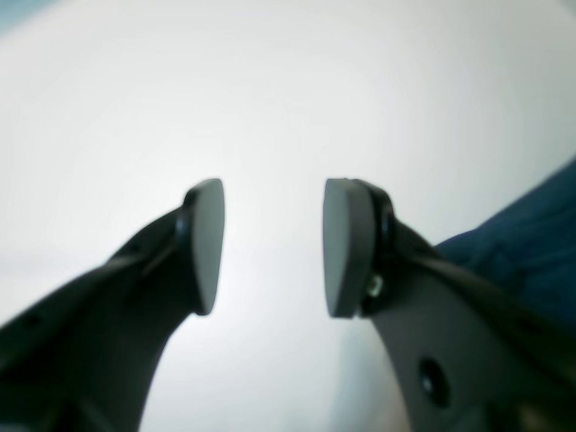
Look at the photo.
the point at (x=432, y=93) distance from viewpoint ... 0.24 m
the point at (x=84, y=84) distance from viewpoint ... 0.31 m
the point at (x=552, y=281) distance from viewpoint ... 0.19 m
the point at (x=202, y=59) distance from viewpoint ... 0.29 m
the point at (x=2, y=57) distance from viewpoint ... 0.35 m
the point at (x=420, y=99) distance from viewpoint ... 0.24 m
